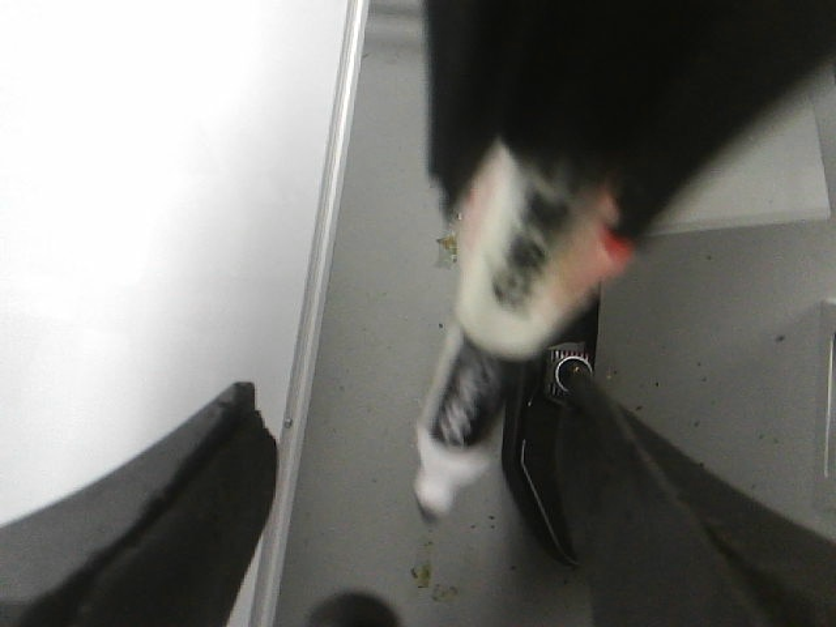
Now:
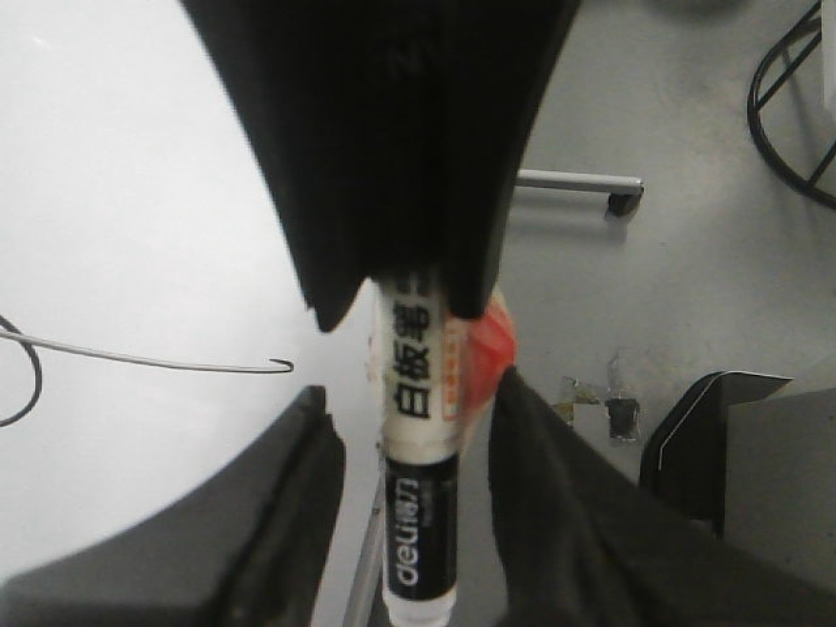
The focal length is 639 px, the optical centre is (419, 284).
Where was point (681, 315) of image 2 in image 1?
hidden
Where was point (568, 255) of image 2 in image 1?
hidden
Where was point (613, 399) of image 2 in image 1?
hidden
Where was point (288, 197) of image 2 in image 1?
moved
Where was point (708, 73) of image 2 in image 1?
out of view
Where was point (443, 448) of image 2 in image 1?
moved
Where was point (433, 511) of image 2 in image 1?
moved
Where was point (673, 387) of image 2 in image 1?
hidden
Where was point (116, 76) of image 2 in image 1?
out of view
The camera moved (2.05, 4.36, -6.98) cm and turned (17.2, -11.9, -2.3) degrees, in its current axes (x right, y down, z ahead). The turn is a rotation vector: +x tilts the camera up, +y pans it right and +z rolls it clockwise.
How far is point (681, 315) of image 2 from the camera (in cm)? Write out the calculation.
In image 1: hidden, so can't triangulate
Depth by eye ≈ 118.2 cm
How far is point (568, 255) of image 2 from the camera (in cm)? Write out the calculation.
In image 1: hidden, so can't triangulate
Depth by eye ≈ 126.3 cm
